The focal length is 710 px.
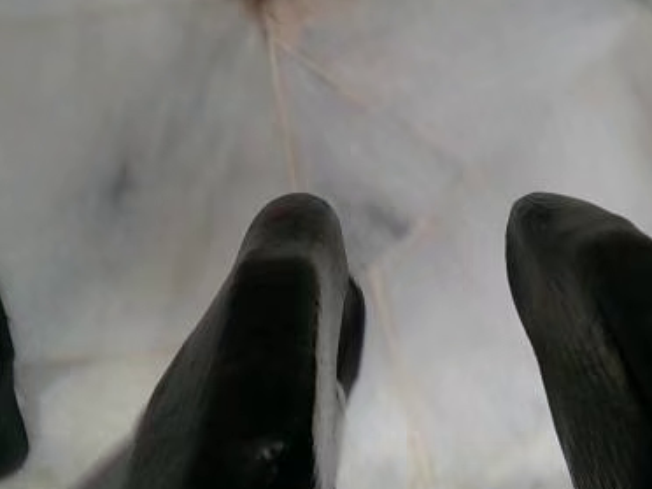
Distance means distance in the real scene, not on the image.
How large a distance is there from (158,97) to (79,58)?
85 millimetres

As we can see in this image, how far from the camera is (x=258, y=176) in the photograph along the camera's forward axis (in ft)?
2.171

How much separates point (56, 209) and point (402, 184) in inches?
12.84

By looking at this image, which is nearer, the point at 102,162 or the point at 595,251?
the point at 595,251

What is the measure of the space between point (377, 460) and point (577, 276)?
626 mm

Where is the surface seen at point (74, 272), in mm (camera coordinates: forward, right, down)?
(679, -236, 25)

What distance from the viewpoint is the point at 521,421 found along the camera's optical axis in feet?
2.170

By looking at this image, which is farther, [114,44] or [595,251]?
[114,44]

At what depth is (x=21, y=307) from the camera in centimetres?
68.4

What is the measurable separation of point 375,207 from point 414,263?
6.3 cm

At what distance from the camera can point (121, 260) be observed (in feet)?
2.216

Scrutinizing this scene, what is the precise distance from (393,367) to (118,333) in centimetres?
25.9

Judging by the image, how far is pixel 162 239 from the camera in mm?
671

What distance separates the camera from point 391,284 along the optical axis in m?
0.660

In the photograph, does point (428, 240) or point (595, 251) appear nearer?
point (595, 251)

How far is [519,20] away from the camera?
2.111 ft

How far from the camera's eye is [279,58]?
65.4cm

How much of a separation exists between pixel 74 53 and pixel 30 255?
0.195 meters

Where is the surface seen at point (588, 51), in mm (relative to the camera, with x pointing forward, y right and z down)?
(643, 248, -182)

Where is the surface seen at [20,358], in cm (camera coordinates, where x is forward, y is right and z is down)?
(68.8, -28.7, 10.6)

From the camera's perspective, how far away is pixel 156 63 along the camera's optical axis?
66.0 centimetres
